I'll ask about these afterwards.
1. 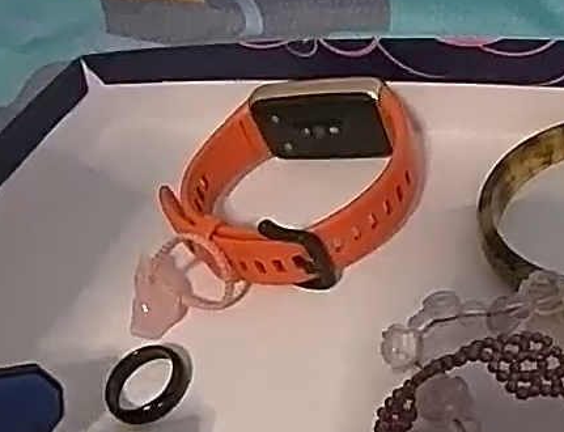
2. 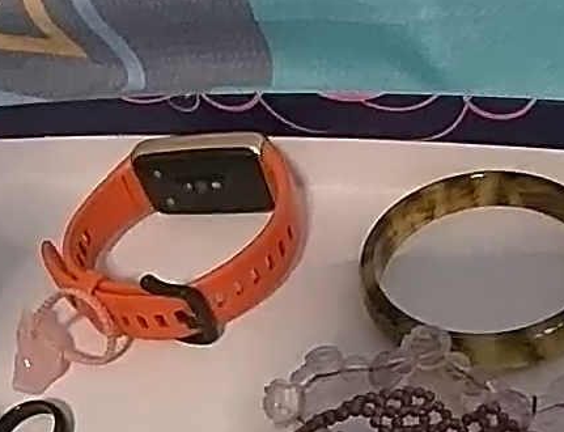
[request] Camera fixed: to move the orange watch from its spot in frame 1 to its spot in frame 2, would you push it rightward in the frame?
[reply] No.
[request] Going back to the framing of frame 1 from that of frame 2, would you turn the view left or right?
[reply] Left.
